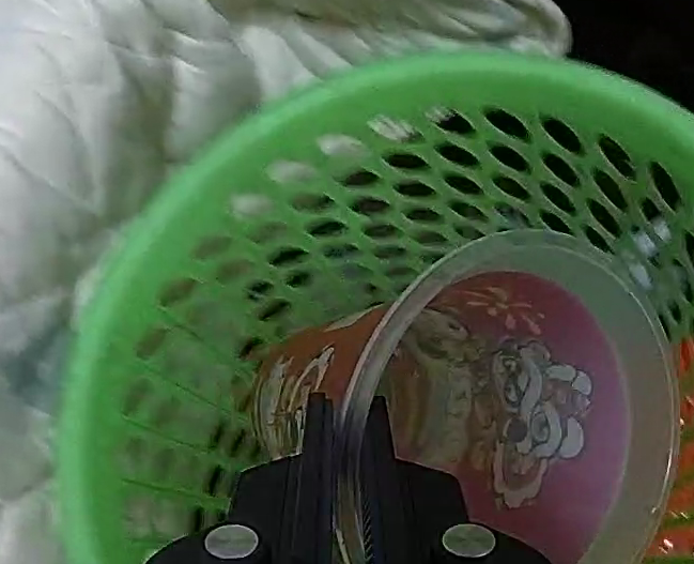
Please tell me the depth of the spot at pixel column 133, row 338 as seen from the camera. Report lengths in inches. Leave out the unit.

9.6

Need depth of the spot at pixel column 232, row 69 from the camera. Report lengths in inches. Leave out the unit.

11.1

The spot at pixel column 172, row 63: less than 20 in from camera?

yes

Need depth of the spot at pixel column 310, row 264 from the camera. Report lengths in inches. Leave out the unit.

12.3

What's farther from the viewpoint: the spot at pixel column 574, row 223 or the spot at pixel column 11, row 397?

spot at pixel column 574, row 223

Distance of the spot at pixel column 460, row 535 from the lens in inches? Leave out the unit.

3.2

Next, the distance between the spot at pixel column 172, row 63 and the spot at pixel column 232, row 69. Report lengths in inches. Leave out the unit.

1.4

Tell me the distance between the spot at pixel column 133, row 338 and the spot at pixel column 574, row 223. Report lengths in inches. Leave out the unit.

7.7

